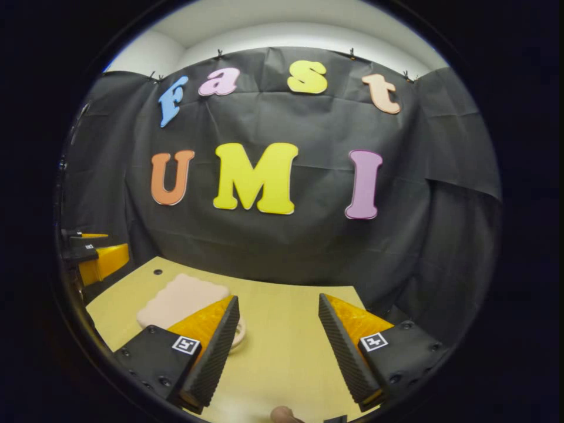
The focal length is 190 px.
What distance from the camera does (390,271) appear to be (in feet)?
2.63

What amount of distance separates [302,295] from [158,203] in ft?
2.83

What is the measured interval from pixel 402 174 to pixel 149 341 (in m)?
0.96

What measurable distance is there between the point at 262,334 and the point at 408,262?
2.573 ft

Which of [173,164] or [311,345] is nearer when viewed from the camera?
[311,345]

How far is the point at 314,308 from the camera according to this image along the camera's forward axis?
65.2 cm

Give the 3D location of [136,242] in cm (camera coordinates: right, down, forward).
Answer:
(-87.8, 18.6, 90.1)

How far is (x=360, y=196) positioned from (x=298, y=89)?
1.974 feet

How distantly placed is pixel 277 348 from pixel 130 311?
54.6 cm

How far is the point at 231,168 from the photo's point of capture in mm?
776

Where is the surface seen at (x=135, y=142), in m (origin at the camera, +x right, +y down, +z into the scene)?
(-0.829, -0.483, 0.802)

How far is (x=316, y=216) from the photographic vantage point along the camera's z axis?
0.77 meters

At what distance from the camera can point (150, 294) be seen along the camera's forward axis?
56.9 centimetres

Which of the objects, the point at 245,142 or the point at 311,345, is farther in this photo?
the point at 245,142

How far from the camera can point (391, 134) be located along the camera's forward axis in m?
0.70

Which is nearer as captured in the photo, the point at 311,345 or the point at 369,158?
the point at 311,345

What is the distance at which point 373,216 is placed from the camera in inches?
29.95

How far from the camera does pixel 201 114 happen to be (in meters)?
0.77

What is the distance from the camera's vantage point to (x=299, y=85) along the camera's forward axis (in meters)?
0.69

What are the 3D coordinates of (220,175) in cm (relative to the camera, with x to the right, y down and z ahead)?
(-26.5, -18.3, 79.6)

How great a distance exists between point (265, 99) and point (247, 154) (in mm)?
308
